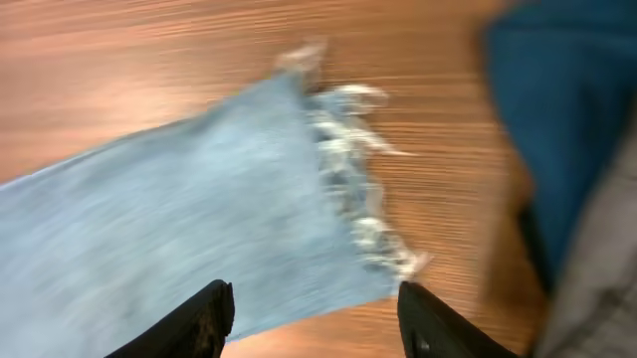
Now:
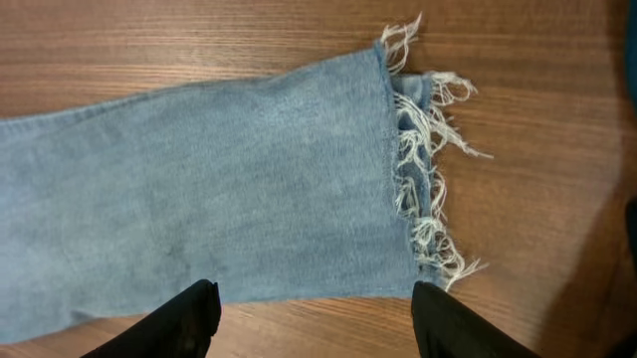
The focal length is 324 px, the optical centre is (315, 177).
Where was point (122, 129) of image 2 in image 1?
[61, 197]
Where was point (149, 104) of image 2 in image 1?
[83, 166]
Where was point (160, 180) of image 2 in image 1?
[107, 240]
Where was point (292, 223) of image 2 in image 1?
[244, 253]
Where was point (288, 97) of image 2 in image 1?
[216, 134]
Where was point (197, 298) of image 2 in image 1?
on the gripper
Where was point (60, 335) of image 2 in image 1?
out of view
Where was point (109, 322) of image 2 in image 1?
out of view
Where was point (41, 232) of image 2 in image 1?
out of view
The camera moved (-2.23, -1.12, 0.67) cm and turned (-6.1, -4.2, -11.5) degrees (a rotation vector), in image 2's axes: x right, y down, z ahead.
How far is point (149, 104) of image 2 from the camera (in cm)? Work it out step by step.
Match in image 1: (83, 166)
Lens distortion: small
Corrected for the turn = (83, 166) rotated by (6.1, 4.2, 11.5) degrees = (124, 90)
Disparity in x = 124 - 149 = -25 px
Pixels from centre = 124 - 315 = -191 px
Depth = (focal length * move right - pixels from centre * move ahead) / disparity = (324 * (-2.23) - (-191) * 0.67) / (-25) = (-722.52 - (-127.97)) / (-25) = -594.55 / (-25) = 23.8 cm
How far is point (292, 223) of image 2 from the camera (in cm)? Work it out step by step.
Match in image 1: (244, 253)
Lens distortion: small
Corrected for the turn = (244, 253) rotated by (6.1, 4.2, 11.5) degrees = (260, 204)
Disparity in x = 260 - 292 = -32 px
Pixels from centre = 260 - 315 = -55 px
Depth = (focal length * move right - pixels from centre * move ahead) / disparity = (324 * (-2.23) - (-55) * 0.67) / (-32) = (-722.52 - (-36.85)) / (-32) = -685.67 / (-32) = 21.4 cm
